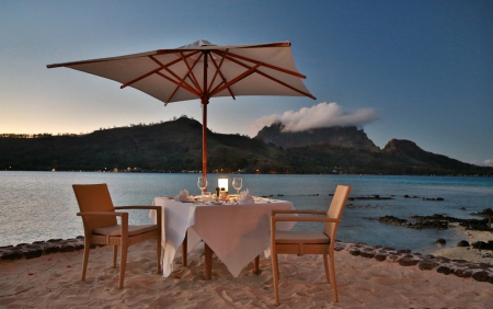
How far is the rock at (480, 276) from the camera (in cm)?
350.0
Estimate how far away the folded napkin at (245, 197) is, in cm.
329.7
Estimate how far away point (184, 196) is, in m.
3.416
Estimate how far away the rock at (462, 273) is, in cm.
360.7
